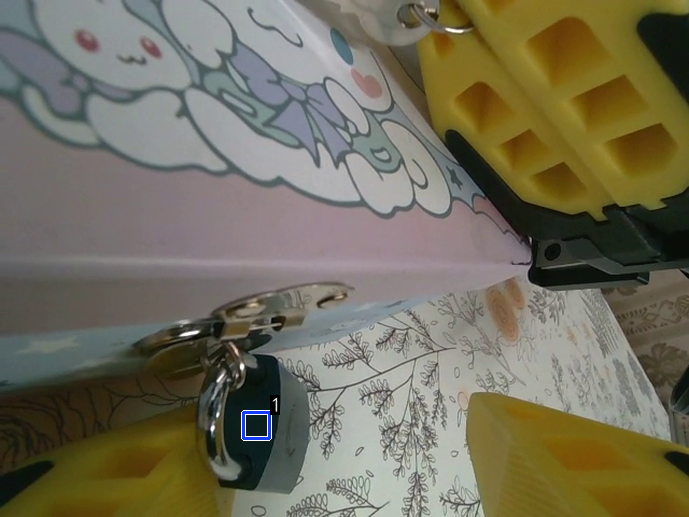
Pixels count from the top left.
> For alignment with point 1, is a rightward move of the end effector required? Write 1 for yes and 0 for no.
0
